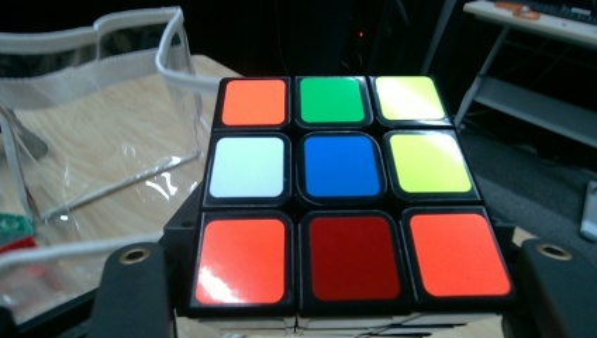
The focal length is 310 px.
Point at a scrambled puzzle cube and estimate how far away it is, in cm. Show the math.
Position in the image: (345, 190)
Edges: (199, 204), (482, 204)
Span in pixels = 482 − 199 = 283 px
Actual span ≈ 6.4 cm
Distance = focal length × actual span / span in pixels = 310 × 6.4 / 283 = 7.0 cm
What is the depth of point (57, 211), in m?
0.34
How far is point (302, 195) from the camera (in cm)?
7.1
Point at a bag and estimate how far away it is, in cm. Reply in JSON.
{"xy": [90, 114], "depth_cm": 49.7}
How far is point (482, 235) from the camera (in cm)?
6.5
